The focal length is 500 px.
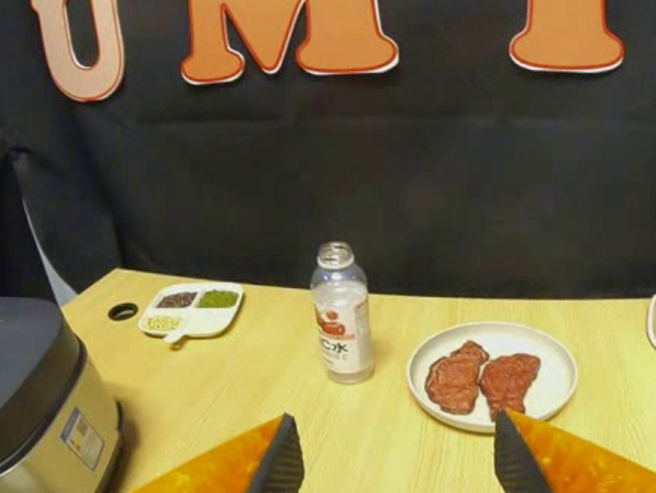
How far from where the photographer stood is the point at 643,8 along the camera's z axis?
0.479 m

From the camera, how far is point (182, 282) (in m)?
0.907

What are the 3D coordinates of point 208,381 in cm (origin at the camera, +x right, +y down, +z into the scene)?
(-16.3, 20.5, 62.0)

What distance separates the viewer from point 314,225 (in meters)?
0.819

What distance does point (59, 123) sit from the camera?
97.1cm

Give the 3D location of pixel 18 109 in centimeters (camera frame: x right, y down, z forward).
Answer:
(-79.1, -35.9, 100.3)

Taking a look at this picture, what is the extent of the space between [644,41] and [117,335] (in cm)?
94.2

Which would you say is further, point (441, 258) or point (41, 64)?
point (41, 64)

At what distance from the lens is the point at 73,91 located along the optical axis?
2.890 ft

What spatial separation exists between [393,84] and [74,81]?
0.673 metres

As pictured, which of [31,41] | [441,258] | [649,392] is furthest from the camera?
[31,41]

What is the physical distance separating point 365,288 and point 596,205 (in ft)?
1.252

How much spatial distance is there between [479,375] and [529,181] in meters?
0.324

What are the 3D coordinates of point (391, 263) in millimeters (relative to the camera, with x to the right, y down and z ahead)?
(105, 32, 805)

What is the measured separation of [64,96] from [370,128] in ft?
2.320

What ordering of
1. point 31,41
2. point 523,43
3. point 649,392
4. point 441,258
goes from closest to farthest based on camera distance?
point 649,392 → point 523,43 → point 441,258 → point 31,41

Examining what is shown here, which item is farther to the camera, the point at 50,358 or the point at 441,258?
the point at 441,258

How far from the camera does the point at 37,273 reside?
133.8 cm

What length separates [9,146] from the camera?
108.9 cm

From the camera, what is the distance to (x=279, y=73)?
0.704 m

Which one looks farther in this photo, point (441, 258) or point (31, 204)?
point (31, 204)

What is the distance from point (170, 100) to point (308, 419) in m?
0.630

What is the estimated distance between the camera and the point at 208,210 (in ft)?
2.904
